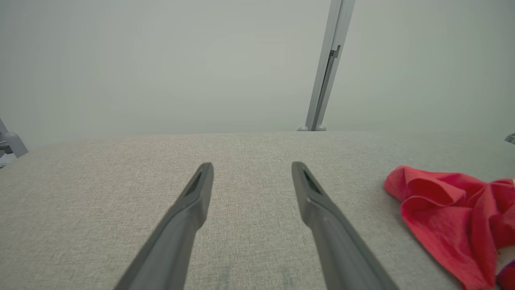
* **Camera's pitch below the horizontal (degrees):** 29
